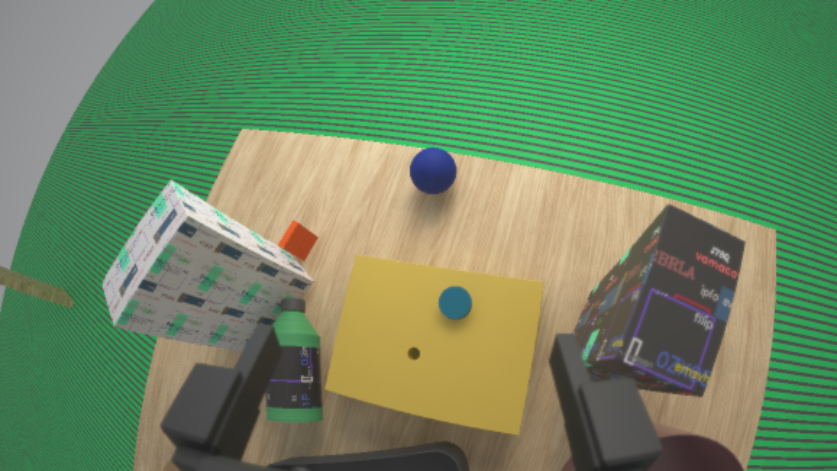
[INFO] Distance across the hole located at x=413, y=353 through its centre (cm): 1.3
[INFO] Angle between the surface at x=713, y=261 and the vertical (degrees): 90
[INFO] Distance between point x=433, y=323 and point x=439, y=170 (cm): 17.0
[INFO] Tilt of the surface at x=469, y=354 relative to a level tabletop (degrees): 0
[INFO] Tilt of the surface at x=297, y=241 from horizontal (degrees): 89
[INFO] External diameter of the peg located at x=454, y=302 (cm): 3.2
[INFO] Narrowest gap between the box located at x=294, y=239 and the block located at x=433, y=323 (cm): 9.1
